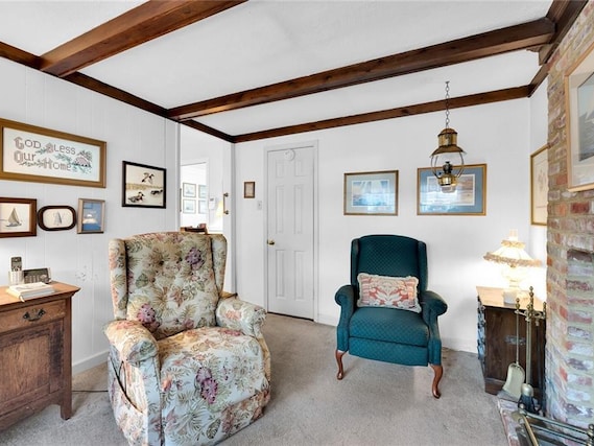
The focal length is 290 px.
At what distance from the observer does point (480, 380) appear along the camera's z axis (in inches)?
86.1

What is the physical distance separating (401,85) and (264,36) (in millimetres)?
1251

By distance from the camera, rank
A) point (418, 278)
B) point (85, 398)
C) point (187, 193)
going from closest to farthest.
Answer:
point (85, 398)
point (418, 278)
point (187, 193)

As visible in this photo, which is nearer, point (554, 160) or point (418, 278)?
point (554, 160)

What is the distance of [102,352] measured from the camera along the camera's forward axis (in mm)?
2382

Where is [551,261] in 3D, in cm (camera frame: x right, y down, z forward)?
(146, 22, 167)

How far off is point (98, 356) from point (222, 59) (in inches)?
100

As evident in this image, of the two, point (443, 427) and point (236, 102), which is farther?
point (236, 102)

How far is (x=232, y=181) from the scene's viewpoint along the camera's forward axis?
12.6ft

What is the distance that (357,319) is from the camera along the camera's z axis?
214 cm

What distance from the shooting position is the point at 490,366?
2.05 metres

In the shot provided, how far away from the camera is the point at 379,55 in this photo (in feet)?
6.52

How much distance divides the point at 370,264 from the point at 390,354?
2.67 ft

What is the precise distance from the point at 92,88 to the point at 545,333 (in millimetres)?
3715

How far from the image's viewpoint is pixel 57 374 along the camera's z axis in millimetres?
1675

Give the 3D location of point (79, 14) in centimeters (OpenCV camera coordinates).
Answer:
(-120, -115, 156)

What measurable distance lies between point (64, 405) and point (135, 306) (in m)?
0.70

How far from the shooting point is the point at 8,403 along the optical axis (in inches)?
58.3

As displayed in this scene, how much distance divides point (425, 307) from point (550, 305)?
0.69 meters

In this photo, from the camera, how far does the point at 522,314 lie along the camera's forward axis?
180 cm

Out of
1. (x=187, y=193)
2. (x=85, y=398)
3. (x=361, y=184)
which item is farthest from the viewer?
(x=187, y=193)

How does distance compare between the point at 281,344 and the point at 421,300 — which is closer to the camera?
the point at 421,300

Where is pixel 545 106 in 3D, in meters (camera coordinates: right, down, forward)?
(1.80, -0.85, 2.11)
